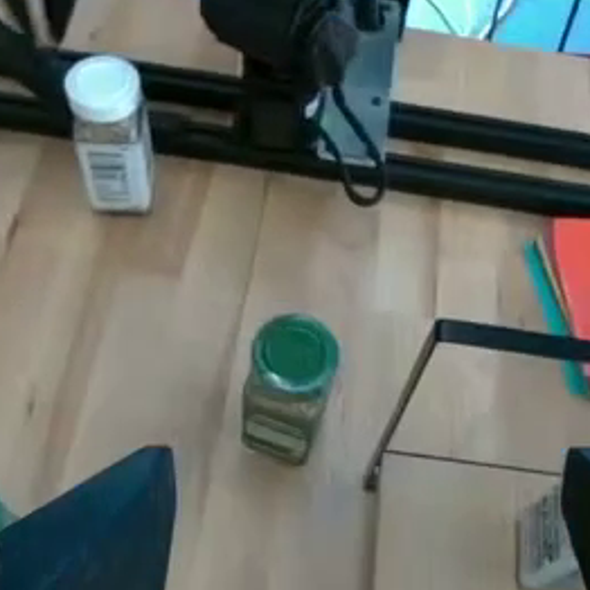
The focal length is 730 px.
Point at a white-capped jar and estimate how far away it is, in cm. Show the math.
Position in the image: (106, 136)
Edges: (98, 57), (126, 212)
Apparent size = sqrt((126 - 98)^2 + (212 - 57)^2) = 158 px
Actual size: about 10.7 cm
Distance from the camera = focal length * actual size / apparent size = 730 * 10.7 / 158 = 49.4 cm
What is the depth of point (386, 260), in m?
0.530
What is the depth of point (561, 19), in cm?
192.8
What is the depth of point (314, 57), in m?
0.453
